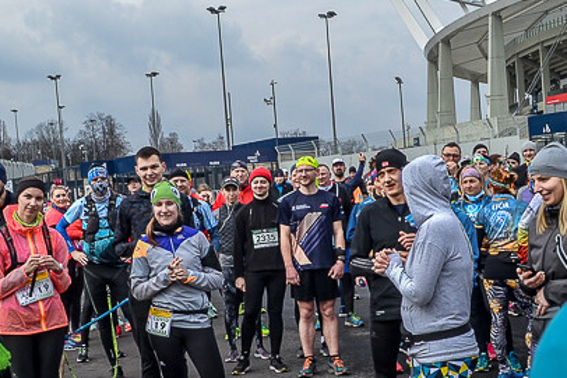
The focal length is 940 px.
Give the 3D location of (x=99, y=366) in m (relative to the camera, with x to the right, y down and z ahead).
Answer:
(-2.37, 2.29, 11.90)

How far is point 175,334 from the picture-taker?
23.0 ft

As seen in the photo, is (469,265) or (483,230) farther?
(483,230)

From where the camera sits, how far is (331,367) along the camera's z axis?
10.7 m

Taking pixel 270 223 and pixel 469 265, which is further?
pixel 270 223

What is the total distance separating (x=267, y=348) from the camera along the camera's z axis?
12.5 meters

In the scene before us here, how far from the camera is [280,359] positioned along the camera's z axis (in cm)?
1094

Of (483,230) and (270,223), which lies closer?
(483,230)

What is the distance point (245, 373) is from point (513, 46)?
184ft

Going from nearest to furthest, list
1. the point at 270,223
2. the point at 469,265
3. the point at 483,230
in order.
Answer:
1. the point at 469,265
2. the point at 483,230
3. the point at 270,223

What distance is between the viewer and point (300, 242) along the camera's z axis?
10412 millimetres

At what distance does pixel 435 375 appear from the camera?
527cm

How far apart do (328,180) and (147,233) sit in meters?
4.93

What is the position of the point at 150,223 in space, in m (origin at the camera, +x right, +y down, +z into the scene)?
(-1.04, 0.28, 7.26)

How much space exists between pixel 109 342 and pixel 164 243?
18.1ft

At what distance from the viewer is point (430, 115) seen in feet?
213

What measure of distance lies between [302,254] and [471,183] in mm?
2127

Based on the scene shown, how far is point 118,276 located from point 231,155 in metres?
46.0

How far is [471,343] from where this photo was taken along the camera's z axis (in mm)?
5364

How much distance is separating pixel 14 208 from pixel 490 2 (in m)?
45.8

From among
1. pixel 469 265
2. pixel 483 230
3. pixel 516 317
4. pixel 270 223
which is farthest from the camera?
pixel 516 317

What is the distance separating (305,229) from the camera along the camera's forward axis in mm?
10471

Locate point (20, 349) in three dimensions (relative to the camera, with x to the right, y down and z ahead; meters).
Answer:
(-1.98, 1.21, 6.93)
